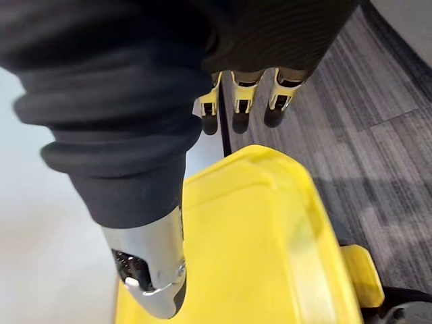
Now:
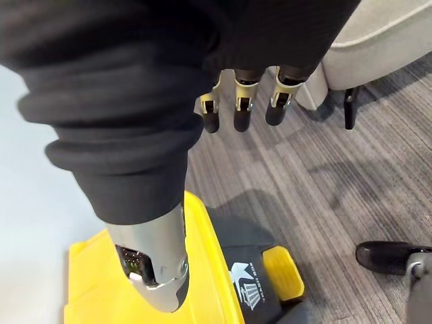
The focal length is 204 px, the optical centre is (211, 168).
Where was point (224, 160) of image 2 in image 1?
[296, 137]
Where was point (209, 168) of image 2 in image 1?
[275, 144]
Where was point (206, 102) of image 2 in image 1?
on the gripper
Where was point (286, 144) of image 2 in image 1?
[387, 128]
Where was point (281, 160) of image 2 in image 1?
[376, 145]
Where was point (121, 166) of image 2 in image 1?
on the gripper
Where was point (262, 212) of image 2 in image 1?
[339, 203]
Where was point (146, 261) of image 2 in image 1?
on the gripper
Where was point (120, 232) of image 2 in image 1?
on the gripper
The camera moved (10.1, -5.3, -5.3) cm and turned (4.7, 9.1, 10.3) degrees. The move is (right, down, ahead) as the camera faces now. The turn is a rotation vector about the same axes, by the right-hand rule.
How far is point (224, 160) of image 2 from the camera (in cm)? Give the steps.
In image 1: (296, 137)
Lens distortion: small
Without the rotation = (296, 137) rotated by (-4.7, -9.1, -10.3) degrees = (255, 144)
Disparity in x = 255 − 224 = 31 px
Pixels from centre = 255 − 211 = 44 px
Depth = (focal length × move right − pixels from centre × move ahead) / disparity = (204 × 10.1 − 44 × (-5.3)) / 31 = (2060.4 − (-233.2)) / 31 = 2293.6 / 31 = 74.0 cm
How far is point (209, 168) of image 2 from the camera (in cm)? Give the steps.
In image 1: (275, 144)
Lens distortion: small
Without the rotation = (275, 144) rotated by (-4.7, -9.1, -10.3) degrees = (237, 154)
Disparity in x = 237 − 209 = 28 px
Pixels from centre = 237 − 211 = 26 px
Depth = (focal length × move right − pixels from centre × move ahead) / disparity = (204 × 10.1 − 26 × (-5.3)) / 28 = (2060.4 − (-137.8)) / 28 = 2198.2 / 28 = 78.5 cm
